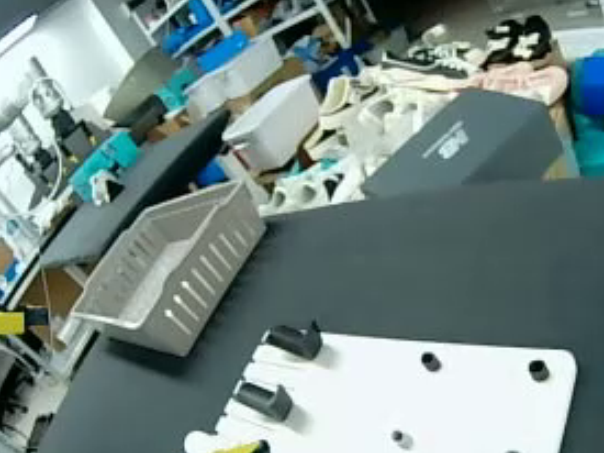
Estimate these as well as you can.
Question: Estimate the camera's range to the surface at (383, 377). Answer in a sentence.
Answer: That's 32.8 cm.

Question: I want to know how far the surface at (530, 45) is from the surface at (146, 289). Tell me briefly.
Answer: Somewhere around 109.5 cm.

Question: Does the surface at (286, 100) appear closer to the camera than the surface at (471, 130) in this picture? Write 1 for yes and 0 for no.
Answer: 0

